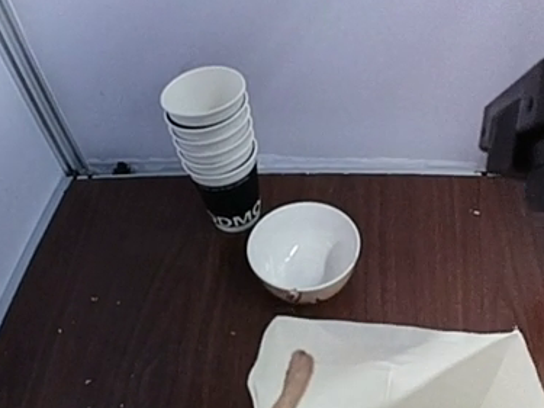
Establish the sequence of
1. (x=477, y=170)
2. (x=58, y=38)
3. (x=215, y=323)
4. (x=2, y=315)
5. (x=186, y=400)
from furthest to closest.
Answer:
(x=477, y=170)
(x=58, y=38)
(x=2, y=315)
(x=215, y=323)
(x=186, y=400)

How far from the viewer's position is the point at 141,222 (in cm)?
64.6

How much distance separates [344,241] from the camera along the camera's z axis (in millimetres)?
517

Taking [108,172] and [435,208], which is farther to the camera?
[108,172]

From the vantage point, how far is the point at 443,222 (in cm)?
57.7

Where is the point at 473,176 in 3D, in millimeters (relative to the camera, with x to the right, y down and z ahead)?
(272, -40, 622)

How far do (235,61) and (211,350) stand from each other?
0.364 metres

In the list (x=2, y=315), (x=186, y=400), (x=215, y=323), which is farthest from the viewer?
(x=2, y=315)

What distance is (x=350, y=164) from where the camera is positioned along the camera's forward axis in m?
0.719

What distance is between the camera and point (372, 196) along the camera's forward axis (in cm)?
62.1

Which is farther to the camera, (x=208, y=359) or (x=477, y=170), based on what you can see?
(x=477, y=170)

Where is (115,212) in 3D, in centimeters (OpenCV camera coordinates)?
(-22.2, 1.1, 66.8)

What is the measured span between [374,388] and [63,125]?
2.165ft

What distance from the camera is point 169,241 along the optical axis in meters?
0.616

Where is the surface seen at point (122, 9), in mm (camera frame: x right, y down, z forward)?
(-188, -254, 577)

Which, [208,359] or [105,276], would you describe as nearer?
[208,359]

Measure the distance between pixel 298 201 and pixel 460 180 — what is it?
0.724 ft

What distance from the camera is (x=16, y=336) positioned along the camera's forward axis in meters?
0.542

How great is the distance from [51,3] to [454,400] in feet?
2.096

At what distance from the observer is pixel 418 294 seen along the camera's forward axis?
51.4 centimetres

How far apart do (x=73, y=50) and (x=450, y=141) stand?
1.806 ft

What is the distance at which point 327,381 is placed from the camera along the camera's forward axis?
0.236 meters

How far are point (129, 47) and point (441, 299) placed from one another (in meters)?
0.503
